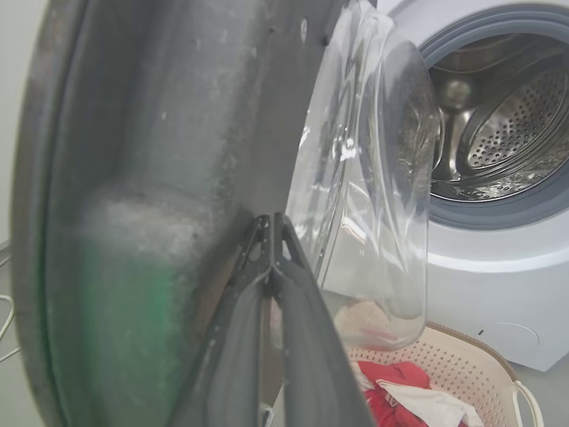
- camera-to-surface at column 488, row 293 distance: 55.8 centimeters
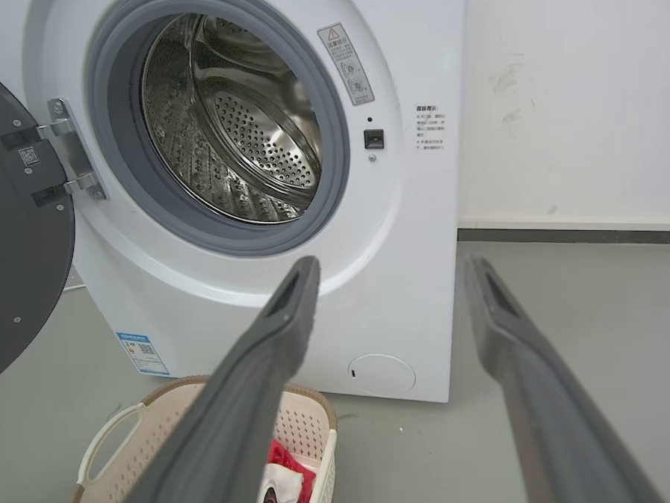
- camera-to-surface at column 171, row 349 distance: 71.8 centimeters
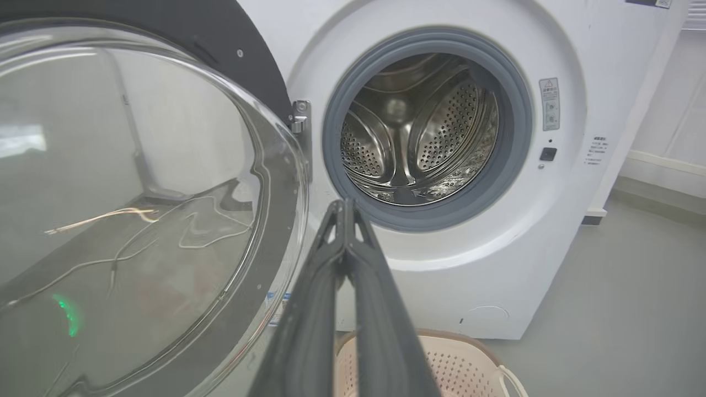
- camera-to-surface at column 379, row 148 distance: 83.6 centimeters
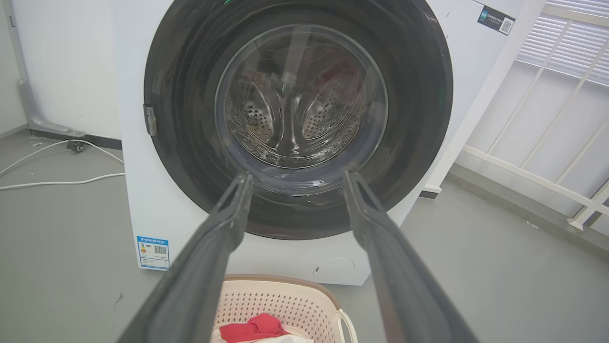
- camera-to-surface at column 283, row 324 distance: 55.1 centimeters
